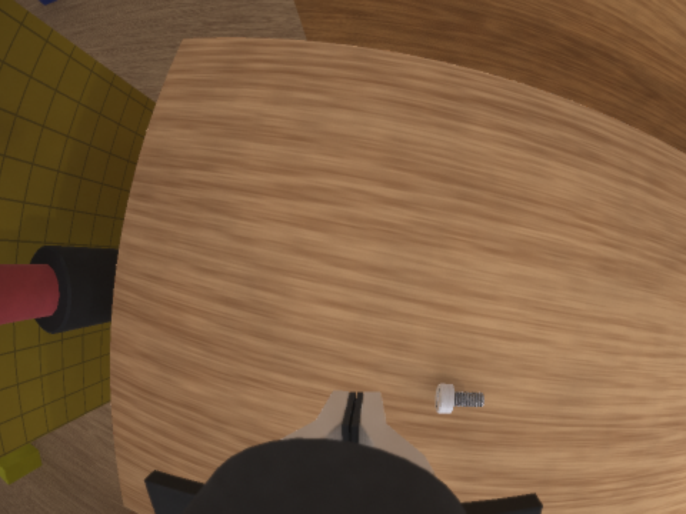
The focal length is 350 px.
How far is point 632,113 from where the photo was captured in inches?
20.29

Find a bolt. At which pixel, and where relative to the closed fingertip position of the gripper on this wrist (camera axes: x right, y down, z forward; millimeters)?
[452,397], offset (71, 41, 97)

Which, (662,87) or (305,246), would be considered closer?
(305,246)

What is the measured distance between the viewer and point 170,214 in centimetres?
27.6

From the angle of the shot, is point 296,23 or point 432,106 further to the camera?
point 296,23

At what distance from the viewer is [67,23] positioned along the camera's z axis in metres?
1.404

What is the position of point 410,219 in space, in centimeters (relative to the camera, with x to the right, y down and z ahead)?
(5.0, -2.8, 25.4)

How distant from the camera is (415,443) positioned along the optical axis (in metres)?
0.251

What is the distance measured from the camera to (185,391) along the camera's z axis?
0.273 metres

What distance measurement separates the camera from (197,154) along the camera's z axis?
27.4cm

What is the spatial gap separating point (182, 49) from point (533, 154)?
13.31 inches

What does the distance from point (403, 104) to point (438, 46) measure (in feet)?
1.422

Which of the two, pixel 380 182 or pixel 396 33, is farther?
pixel 396 33

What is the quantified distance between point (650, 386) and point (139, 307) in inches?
19.02

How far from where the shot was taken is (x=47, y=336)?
37.0cm

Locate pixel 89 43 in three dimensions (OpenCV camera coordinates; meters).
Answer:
(-1.469, -1.165, 1.362)

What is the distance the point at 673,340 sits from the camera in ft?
0.731

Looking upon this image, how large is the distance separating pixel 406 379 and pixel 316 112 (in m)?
0.219
